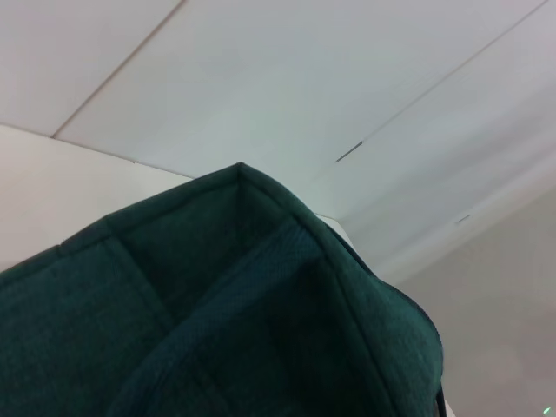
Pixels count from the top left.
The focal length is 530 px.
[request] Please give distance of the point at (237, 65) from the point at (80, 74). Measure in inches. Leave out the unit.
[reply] 5
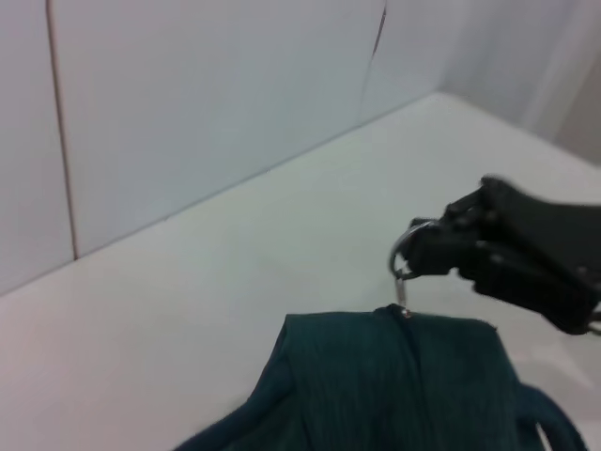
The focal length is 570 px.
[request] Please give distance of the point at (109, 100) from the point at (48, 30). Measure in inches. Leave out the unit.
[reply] 3
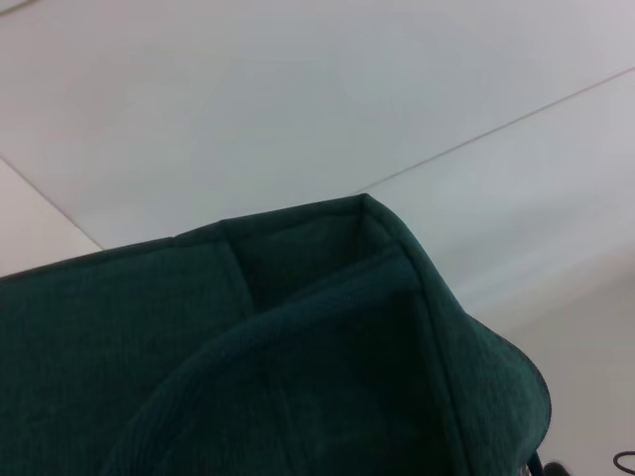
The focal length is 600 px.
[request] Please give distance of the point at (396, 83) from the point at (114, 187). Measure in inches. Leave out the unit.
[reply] 11
